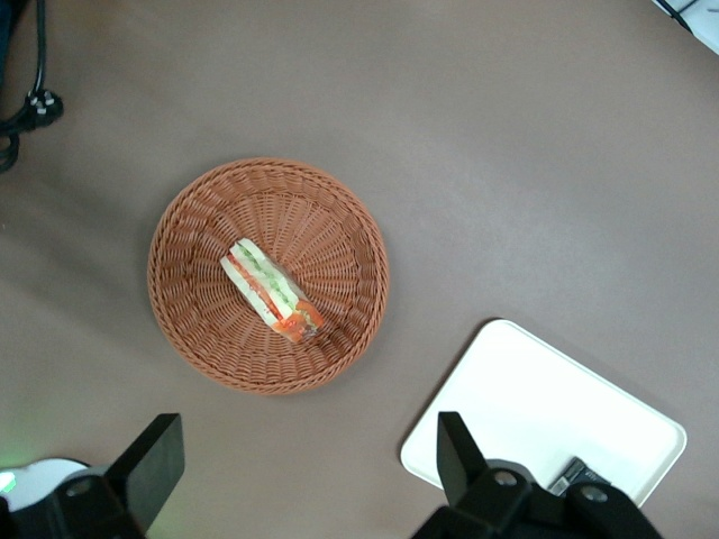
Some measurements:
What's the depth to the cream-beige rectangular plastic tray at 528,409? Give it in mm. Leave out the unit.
635
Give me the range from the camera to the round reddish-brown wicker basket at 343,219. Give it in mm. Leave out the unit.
555
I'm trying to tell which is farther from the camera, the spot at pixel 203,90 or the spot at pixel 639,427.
spot at pixel 639,427
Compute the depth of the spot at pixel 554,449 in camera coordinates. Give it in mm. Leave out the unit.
649
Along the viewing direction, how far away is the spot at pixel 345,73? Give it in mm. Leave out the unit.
549
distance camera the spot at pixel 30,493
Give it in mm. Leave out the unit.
559
